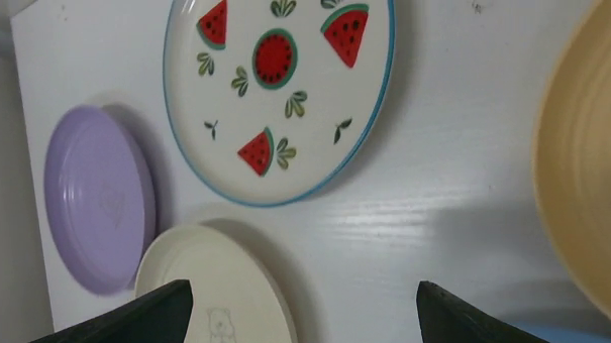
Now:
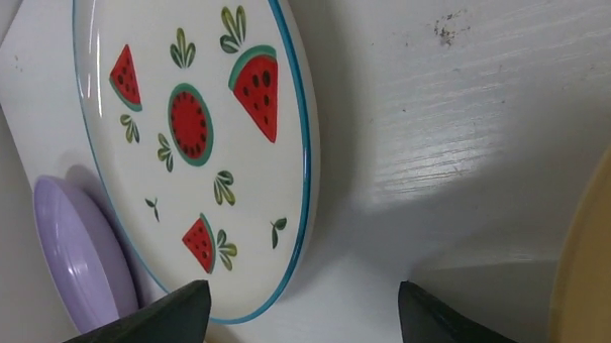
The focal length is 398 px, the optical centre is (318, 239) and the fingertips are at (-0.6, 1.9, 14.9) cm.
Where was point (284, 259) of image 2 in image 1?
[344, 151]
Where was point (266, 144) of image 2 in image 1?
[344, 70]
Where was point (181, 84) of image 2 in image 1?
[274, 28]
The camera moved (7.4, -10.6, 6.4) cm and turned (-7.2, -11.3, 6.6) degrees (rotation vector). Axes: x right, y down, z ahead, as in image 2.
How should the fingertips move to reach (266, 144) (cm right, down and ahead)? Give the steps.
In image 1: (344, 70)
Lens distortion: small
Without the rotation = (344, 70) rotated by (7.2, 11.3, -6.6) degrees = (404, -6)
Shift in y = -6 - 144 = -150 px
Pixels from centre = -6 - 239 = -245 px
Depth = (focal length * move down - pixels from centre * move ahead) / shift = (398 * (-10.6) - (-245) * 6.4) / (-150) = (-4218.8 - (-1568)) / (-150) = -2650.8 / (-150) = 17.7 cm
Right of the camera = (x - centre x) * depth / focal length = (266 - 318) * 17.7 / 398 = -2.3 cm
Down from the camera = (y - centre y) * depth / focal length = (144 - 239) * 17.7 / 398 = -4.2 cm
Offset = (right, down, depth) - fingertips = (-2.3, -4.2, 17.7) - (-0.6, 1.9, 14.9) = (-1.7, -6.1, 2.8) cm
Between the fingers? no
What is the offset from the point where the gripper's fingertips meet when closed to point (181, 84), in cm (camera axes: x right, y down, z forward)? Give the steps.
In image 1: (274, 28)
Lens distortion: small
Without the rotation = (274, 28) rotated by (7.2, 11.3, -6.6) degrees = (324, -36)
Shift in x = 324 - 181 = 143 px
Pixels from centre = 324 - 318 = 6 px
Depth = (focal length * move right - pixels from centre * move ahead) / shift = (398 * 7.4 - 6 * 6.4) / 143 = (2945.2 - 38.4) / 143 = 2906.8 / 143 = 20.3 cm
Right of the camera = (x - centre x) * depth / focal length = (181 - 318) * 20.3 / 398 = -7.0 cm
Down from the camera = (y - centre y) * depth / focal length = (84 - 239) * 20.3 / 398 = -7.9 cm
Offset = (right, down, depth) - fingertips = (-7.0, -7.9, 20.3) - (-0.6, 1.9, 14.9) = (-6.4, -9.8, 5.4) cm
Between the fingers? no
